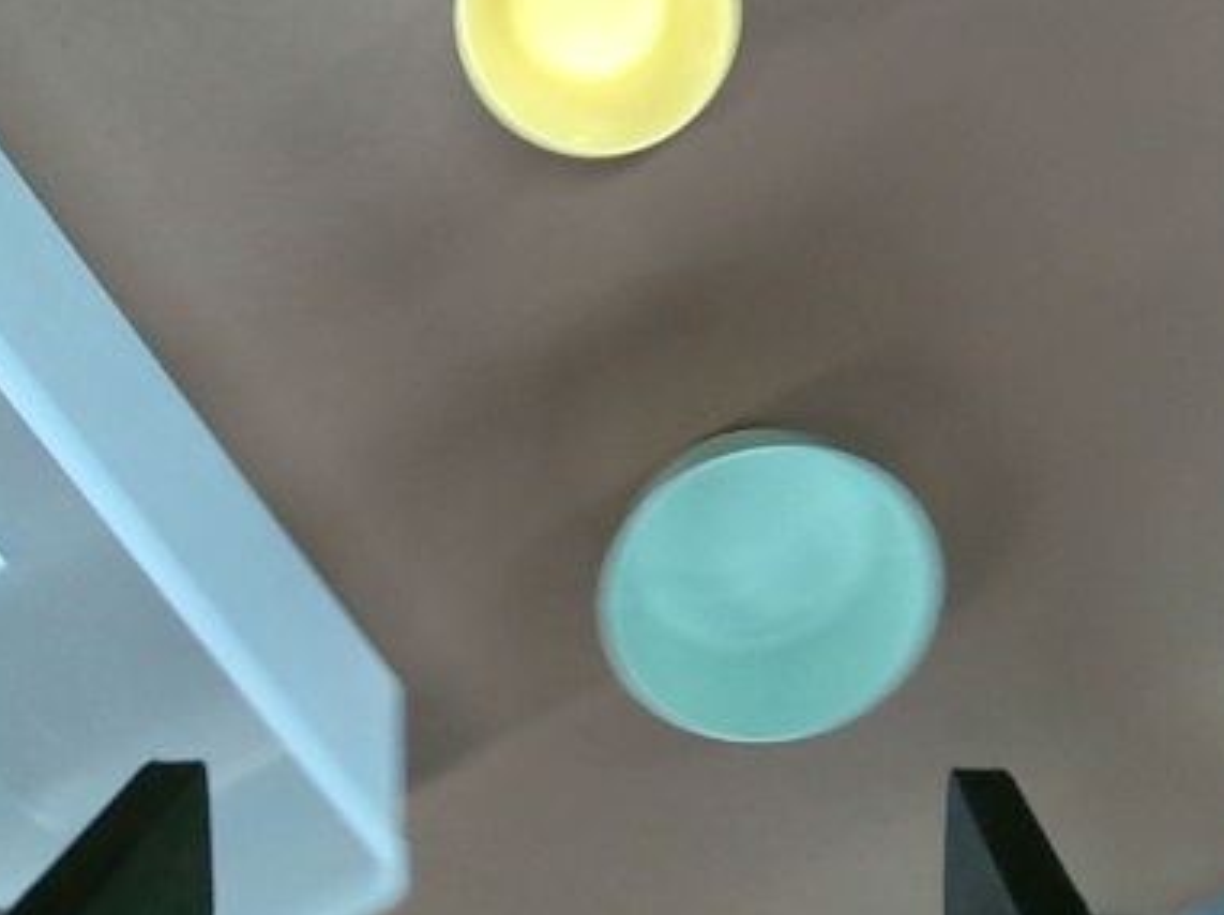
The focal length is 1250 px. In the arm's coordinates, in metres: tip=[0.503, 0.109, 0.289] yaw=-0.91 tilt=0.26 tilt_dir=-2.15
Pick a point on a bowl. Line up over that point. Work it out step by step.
Bowl: at (772, 592)
Going straight down, the gripper lands at: (558, 220)
Offset right in the picture ≈ 0.079 m
Offset up in the picture ≈ -0.160 m
Picture right, in the arm's axes = (cos(yaw), sin(yaw)) = (cos(-0.91), sin(-0.91)) = (0.614, -0.790)
Picture up, in the arm's axes = (-sin(yaw), cos(yaw)) = (0.790, 0.614)
Move = offset right × picture right + offset up × picture up = 0.079 × (0.614, -0.790) + (-0.160) × (0.790, 0.614) = (-0.078, -0.161) m
Goal = tip + move = (0.503, 0.109) + (-0.078, -0.161) = (0.425, -0.052) m
Distance to move = √((-0.078)² + (-0.161)²) = 0.179 m
Already lined up (within 0.02 m)? 0.179 ≥ 0.02, so no
